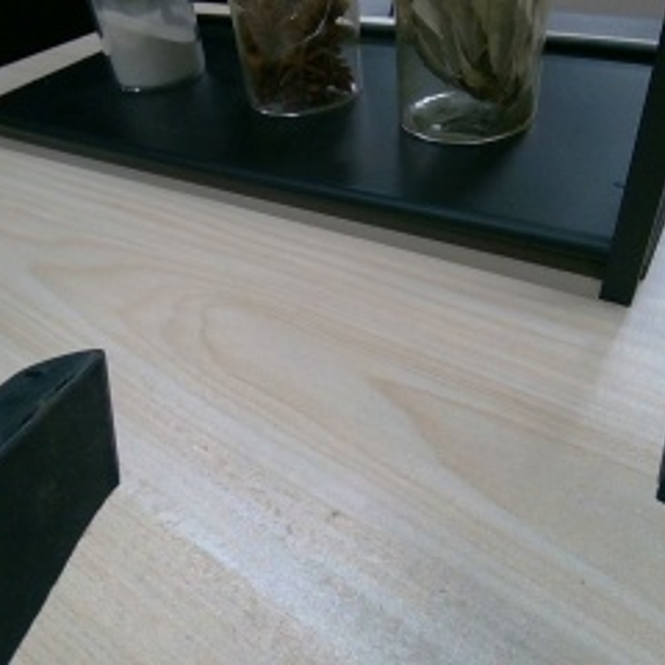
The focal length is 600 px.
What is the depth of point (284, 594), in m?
0.137
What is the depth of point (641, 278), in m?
0.205
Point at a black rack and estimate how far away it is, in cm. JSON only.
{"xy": [552, 198], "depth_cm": 23.2}
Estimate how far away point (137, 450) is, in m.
0.173
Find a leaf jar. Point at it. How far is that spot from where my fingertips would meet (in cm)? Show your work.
Where the fingertips would meet: at (376, 368), depth ≈ 11.2 cm
Leaf jar: at (469, 42), depth ≈ 24.4 cm
Forward = object depth − fingertip depth = 24.4 − 11.2 = 13.2 cm
Right of the fingertips ≈ 4.8 cm
Down from the fingertips ≈ -12.5 cm
Total distance = √(forward² + right² + down²) = √(13.2² + 4.8² + (-12.5)²) = 18.8 cm
